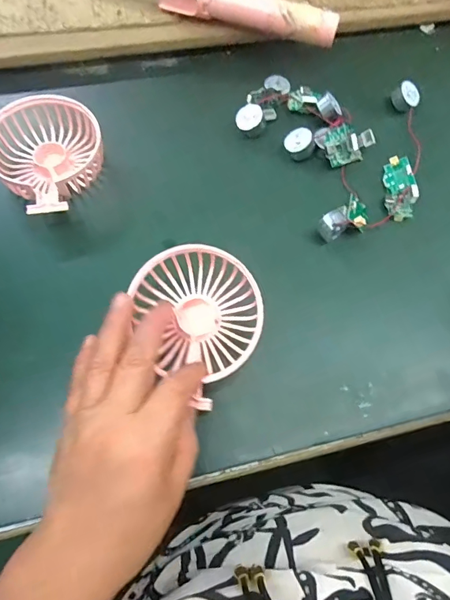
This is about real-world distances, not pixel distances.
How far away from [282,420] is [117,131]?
0.288 metres

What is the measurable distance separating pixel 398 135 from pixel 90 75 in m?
0.295

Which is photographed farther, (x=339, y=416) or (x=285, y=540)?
(x=285, y=540)

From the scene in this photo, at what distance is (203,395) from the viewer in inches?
11.02

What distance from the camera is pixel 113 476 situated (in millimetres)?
213

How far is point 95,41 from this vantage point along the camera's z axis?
393 mm

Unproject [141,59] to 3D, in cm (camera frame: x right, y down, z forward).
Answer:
(-8.2, -23.5, 40.6)

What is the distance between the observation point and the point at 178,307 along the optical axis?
304 millimetres

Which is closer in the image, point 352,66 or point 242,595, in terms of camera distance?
point 242,595

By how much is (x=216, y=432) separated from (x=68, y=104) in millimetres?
288

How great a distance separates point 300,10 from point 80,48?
206 millimetres

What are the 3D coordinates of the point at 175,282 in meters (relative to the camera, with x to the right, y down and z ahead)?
(-0.037, -0.013, 0.307)

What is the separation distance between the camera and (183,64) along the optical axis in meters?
0.412

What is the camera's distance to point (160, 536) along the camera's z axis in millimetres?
235

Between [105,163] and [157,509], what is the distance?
0.282 m

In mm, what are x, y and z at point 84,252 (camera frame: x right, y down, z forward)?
(-118, -39, 349)

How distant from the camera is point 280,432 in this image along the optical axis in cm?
28.5

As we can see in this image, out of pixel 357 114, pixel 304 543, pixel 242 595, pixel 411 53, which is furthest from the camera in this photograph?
pixel 411 53

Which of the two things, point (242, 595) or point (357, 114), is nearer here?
point (242, 595)

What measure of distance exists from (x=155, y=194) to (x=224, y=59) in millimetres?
165

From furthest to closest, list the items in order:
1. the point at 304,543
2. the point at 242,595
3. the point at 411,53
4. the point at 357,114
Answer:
the point at 411,53, the point at 357,114, the point at 304,543, the point at 242,595

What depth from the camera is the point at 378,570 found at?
27.3 cm

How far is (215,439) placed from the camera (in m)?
0.280
